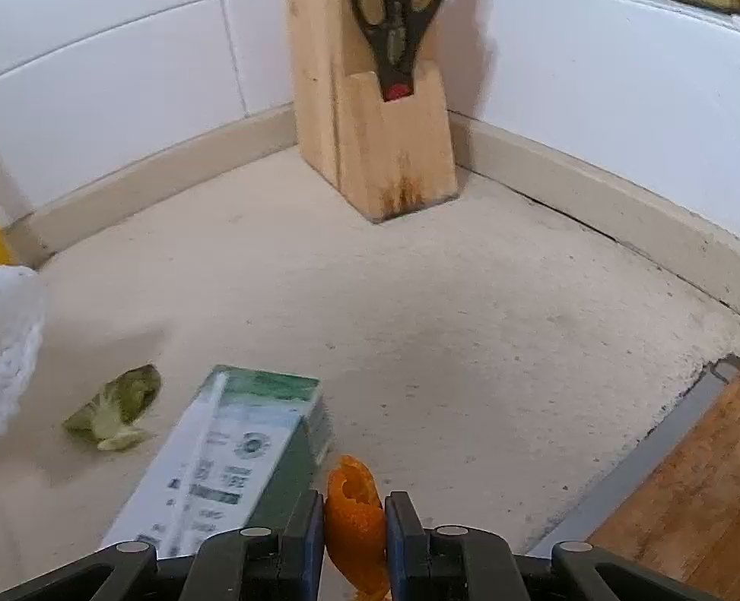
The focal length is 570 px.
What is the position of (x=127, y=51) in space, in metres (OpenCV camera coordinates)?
(-0.206, -0.222, 0.429)

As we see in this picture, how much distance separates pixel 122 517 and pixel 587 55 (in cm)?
38.0

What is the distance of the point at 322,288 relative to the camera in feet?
1.190

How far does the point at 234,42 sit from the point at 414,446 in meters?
0.411

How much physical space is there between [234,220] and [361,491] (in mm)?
350

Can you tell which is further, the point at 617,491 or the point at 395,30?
the point at 395,30

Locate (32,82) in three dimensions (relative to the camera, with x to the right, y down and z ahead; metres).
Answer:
(-0.276, -0.191, 0.389)

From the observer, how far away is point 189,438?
224 millimetres

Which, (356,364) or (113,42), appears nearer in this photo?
(356,364)

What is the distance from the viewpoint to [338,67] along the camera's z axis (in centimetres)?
36.6

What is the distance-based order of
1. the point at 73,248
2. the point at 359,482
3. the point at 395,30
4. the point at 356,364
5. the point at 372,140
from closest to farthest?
the point at 359,482 → the point at 356,364 → the point at 395,30 → the point at 372,140 → the point at 73,248

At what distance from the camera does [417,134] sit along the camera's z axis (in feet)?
1.314

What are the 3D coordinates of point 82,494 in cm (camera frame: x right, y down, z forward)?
(-14.7, 9.5, 25.0)

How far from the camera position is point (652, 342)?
29.6cm

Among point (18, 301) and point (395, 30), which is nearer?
point (18, 301)

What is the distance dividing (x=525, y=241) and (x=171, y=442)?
0.268 meters

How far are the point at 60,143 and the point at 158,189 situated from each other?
0.339ft

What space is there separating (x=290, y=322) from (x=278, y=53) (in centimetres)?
31.5

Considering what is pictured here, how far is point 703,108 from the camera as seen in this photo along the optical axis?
0.943 ft

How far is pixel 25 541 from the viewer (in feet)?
0.752

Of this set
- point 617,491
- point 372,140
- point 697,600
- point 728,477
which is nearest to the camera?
point 697,600

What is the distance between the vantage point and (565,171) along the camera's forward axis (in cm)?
38.9

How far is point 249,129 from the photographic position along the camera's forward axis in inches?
20.59
